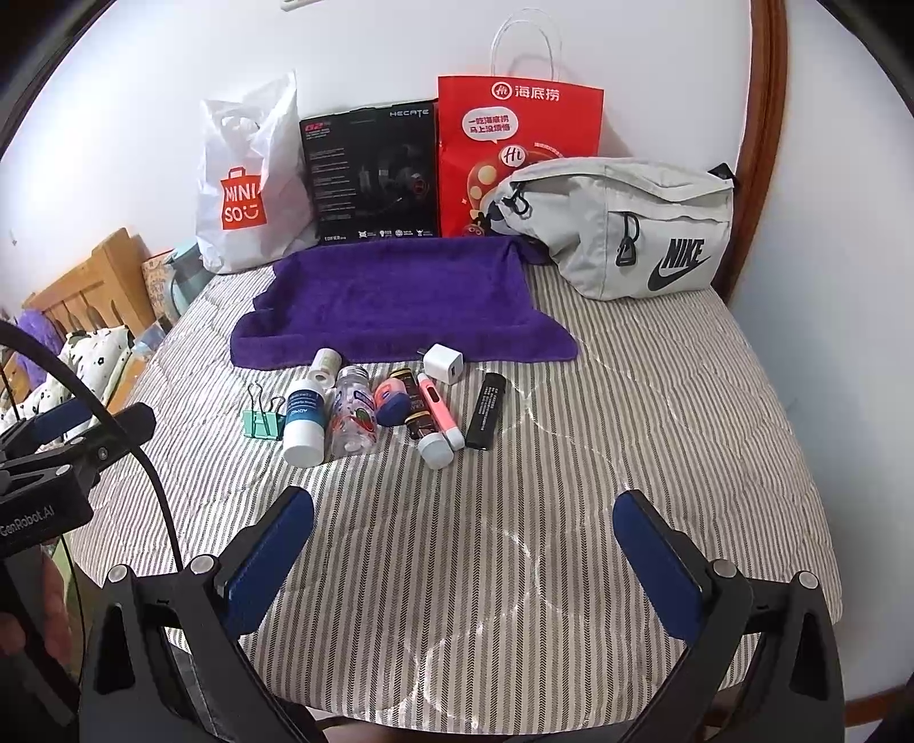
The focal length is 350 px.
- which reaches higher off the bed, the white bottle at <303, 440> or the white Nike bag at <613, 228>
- the white Nike bag
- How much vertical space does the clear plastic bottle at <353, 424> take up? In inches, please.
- 1.4 inches
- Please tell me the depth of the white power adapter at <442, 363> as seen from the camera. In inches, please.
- 12.7 inches
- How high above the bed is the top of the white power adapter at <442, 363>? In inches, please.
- 1.0 inches
